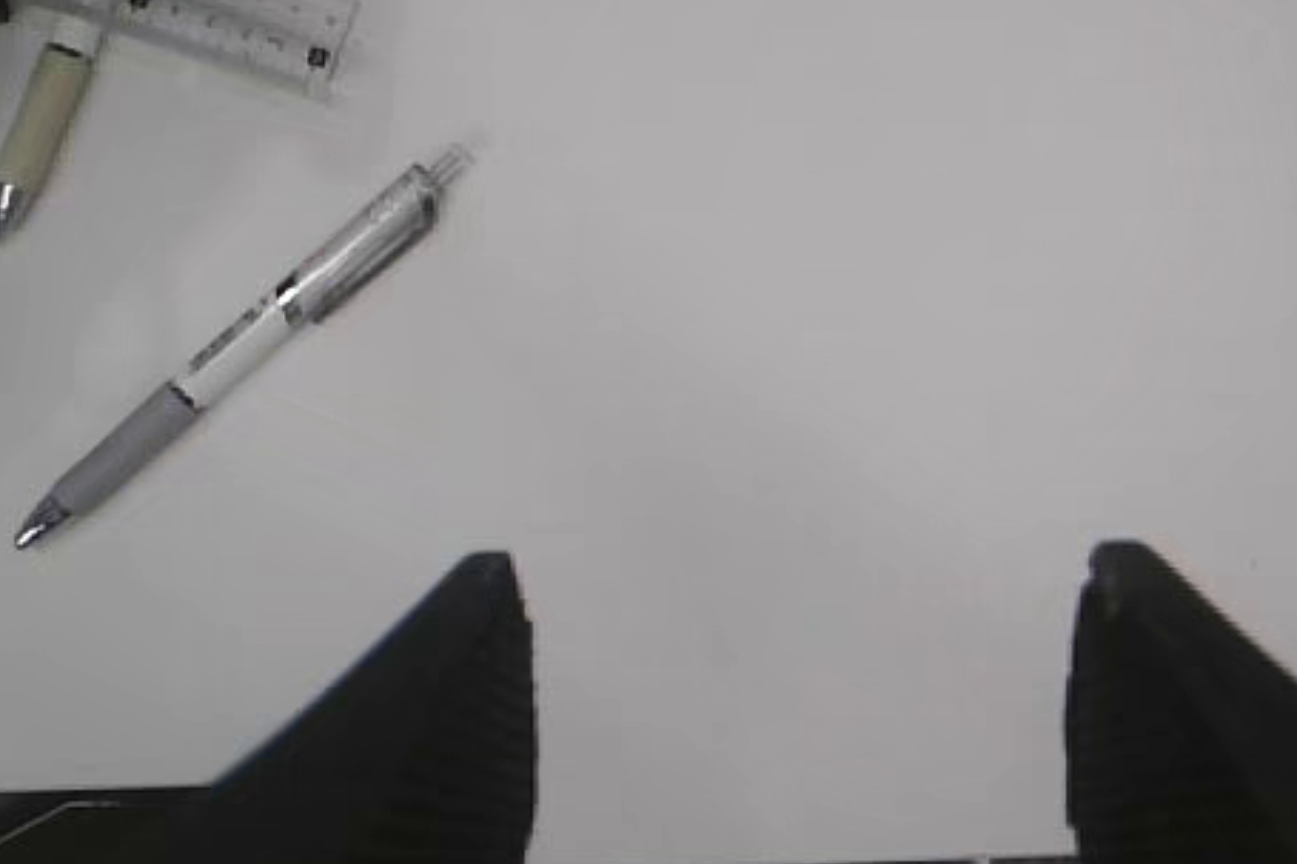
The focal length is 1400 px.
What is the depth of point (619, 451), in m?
0.378
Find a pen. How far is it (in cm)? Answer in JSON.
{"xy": [400, 212], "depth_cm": 37.6}
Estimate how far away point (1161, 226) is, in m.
0.398
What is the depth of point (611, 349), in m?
0.382
